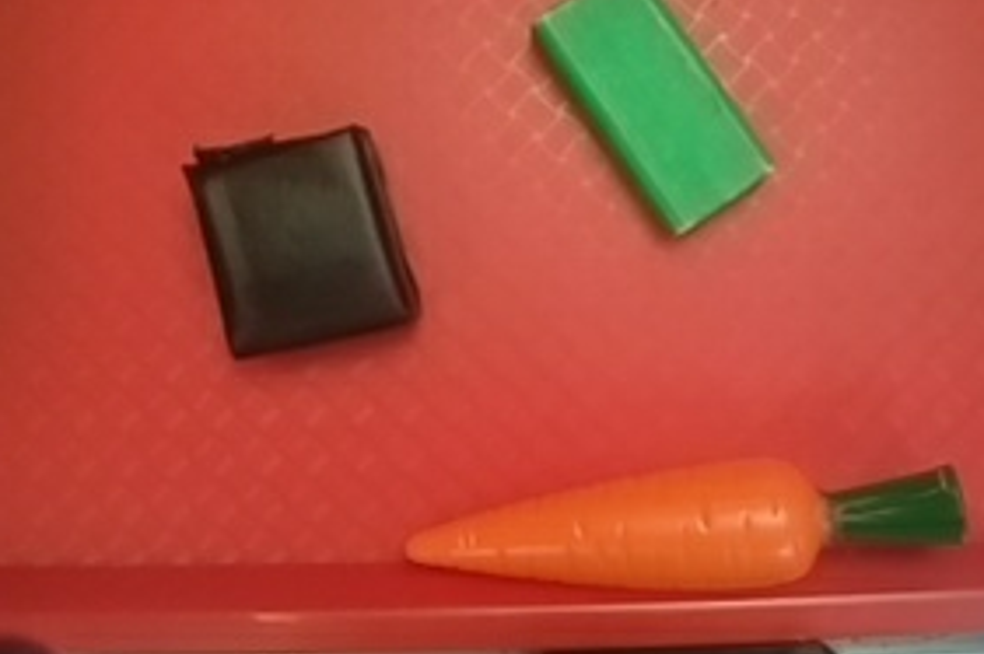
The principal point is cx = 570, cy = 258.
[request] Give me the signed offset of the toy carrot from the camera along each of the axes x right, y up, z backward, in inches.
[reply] 1.0, -2.4, -10.4
